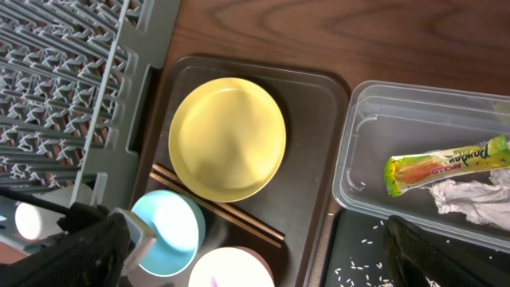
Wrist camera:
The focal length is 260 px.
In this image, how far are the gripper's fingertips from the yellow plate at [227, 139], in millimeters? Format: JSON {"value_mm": 313}
